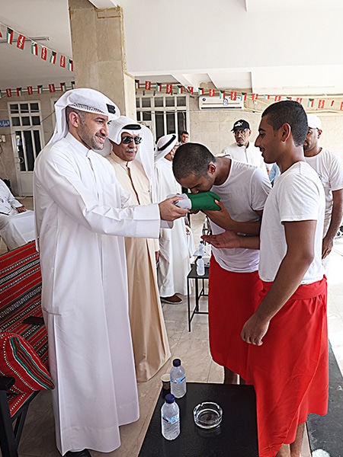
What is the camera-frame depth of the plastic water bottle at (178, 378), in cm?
158.2
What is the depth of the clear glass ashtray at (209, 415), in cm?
148.5
